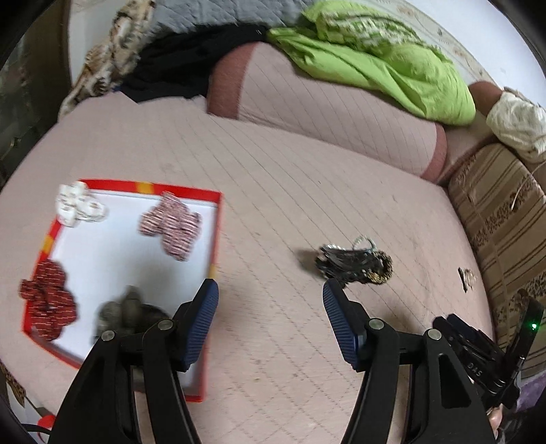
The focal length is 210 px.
<question>Give the range difference of the surface at <198, 92> relative to the green blanket at <382, 65>.</question>
<answer>about 4.8 inches</answer>
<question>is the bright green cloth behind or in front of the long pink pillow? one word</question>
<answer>Behind</answer>
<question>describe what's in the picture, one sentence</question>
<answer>A pale pink bed with a red-rimmed white tray and several bunched-up scrunchie-like fabric pieces in and around it, pillows and a green cloth at the back, and dark gripper fingers along the bottom edge.</answer>
